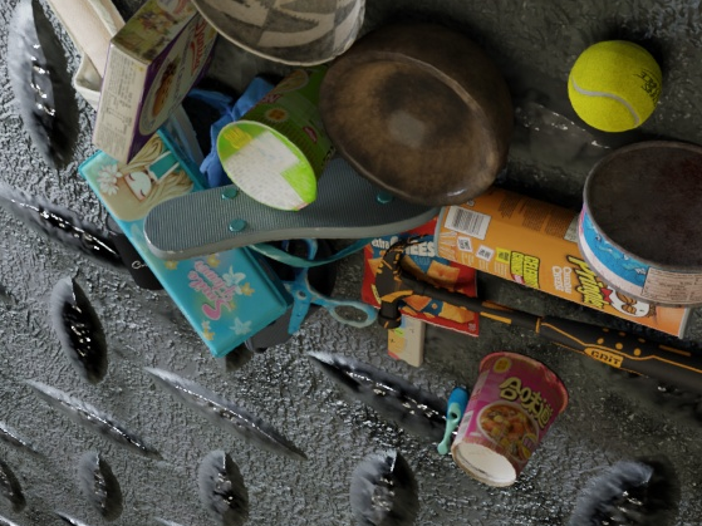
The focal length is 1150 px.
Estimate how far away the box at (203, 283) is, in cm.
111.7
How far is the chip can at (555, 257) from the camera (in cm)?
97.0
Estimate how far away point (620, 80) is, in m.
0.801
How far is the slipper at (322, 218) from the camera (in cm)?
104.5
